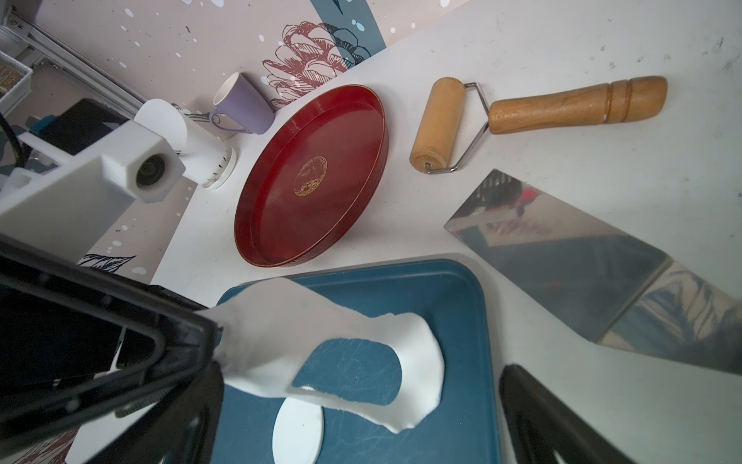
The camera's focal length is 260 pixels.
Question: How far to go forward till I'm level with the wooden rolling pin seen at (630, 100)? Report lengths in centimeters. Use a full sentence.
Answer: The along-axis distance from the fingertips to the wooden rolling pin seen at (630, 100) works out to 14.6 cm.

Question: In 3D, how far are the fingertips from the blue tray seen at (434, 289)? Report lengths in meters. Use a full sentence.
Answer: Distance from the claw tips to the blue tray seen at (434, 289) is estimated at 0.146 m.

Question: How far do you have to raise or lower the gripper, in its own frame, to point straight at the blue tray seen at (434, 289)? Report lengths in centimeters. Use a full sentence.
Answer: The TCP, moving up or down in the end effector's frame to center on the blue tray seen at (434, 289), needs to go 5.9 cm down.

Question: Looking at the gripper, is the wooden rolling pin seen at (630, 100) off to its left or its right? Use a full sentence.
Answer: In this image, the wooden rolling pin seen at (630, 100) sits on the gripper's right.

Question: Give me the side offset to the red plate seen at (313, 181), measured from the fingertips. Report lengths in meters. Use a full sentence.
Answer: Centering the tool tip on the red plate seen at (313, 181) calls for a sideways translation of 0.096 m to the left.

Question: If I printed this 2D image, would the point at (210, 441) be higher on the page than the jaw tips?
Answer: No.

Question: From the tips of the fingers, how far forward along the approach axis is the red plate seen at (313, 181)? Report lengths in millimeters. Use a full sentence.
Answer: The forward offset of the red plate seen at (313, 181) from the gripper's fingertips along the tool axis is 334 mm.

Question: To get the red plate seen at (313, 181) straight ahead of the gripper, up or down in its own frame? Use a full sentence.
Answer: In the tool frame, the vertical direction toward the red plate seen at (313, 181) is down.

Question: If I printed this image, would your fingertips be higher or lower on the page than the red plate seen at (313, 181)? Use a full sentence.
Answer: The fingertips are lower in the image.

